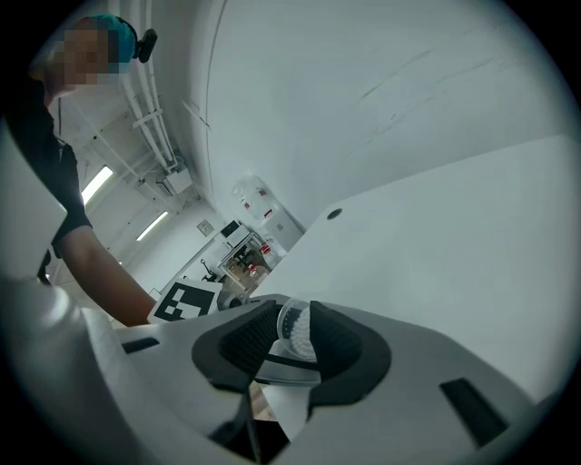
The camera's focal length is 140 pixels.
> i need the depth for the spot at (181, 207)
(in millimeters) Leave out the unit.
4332
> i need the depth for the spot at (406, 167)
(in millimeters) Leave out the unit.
459
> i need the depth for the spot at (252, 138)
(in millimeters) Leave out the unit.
941
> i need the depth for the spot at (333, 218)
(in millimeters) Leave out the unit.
499
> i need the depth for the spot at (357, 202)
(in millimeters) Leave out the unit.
465
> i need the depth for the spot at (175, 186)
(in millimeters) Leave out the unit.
2646
